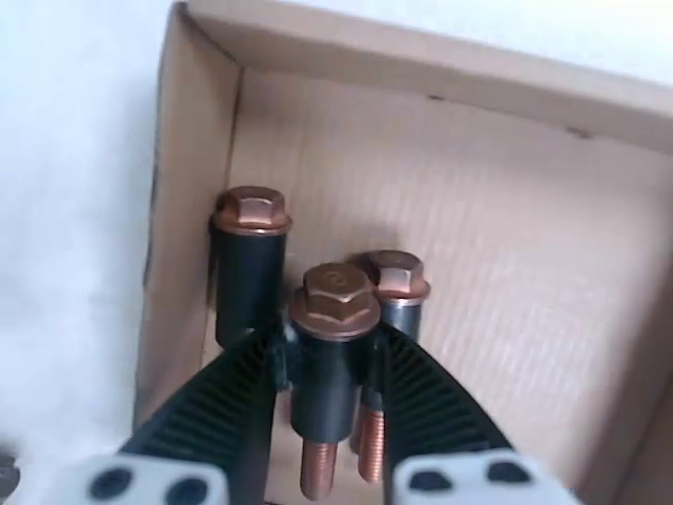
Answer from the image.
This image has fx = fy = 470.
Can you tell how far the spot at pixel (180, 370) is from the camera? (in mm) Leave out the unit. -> 134
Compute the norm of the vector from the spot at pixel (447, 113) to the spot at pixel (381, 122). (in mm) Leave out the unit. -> 18
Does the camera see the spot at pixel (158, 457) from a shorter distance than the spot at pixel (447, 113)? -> Yep.
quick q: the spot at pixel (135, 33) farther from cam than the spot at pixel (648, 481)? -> Nope.
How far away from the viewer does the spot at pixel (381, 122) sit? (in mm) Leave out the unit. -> 129
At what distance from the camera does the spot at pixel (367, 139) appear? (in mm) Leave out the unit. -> 131
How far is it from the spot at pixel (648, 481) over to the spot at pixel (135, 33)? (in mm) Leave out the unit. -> 195
